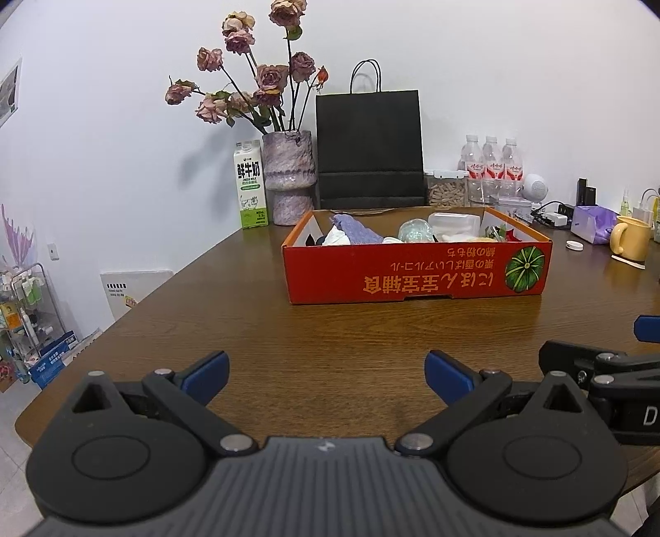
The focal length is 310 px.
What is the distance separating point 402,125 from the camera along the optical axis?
2.146 feet

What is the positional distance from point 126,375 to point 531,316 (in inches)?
17.18

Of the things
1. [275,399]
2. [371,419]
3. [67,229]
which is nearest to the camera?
[371,419]

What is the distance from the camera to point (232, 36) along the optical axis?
47.8 centimetres

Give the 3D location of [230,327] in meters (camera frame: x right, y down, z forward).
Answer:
(-0.109, 0.057, 0.331)

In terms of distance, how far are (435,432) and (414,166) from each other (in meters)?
0.714

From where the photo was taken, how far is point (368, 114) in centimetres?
66.3

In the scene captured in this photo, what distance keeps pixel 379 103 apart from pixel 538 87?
53.3 cm

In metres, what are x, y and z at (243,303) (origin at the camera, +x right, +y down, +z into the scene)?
(-0.107, 0.035, 0.384)

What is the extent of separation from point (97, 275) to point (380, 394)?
1380mm

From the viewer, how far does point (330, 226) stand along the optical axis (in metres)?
0.552

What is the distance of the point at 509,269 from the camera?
1.052ft

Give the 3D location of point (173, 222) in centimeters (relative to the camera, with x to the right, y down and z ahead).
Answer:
(-52.7, -18.3, 95.2)

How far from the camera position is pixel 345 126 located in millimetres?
682

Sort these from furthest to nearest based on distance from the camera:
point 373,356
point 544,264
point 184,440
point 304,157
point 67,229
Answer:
1. point 67,229
2. point 304,157
3. point 544,264
4. point 373,356
5. point 184,440

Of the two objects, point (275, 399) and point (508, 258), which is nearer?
point (275, 399)

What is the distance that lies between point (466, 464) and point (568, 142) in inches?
41.69

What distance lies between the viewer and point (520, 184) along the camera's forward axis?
2.346 ft

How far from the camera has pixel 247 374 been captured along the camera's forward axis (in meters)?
0.253

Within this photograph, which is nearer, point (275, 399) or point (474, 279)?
point (275, 399)

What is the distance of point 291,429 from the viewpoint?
195 millimetres

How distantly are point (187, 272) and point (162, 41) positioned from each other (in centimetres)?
87.0

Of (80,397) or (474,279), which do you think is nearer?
(80,397)
